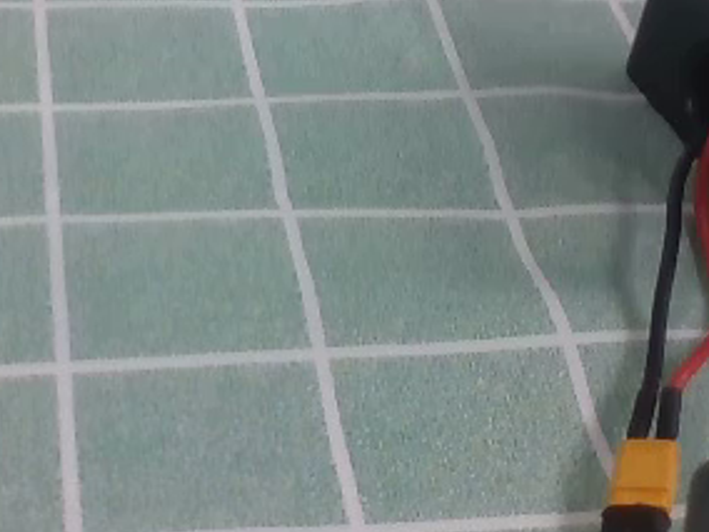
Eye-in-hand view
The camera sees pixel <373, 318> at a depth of 295 millimetres.
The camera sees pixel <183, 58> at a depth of 349 millimetres.
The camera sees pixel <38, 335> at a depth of 281 millimetres.
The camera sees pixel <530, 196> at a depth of 327 millimetres.
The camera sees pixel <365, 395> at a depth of 280 millimetres.
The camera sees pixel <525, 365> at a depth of 291 millimetres.
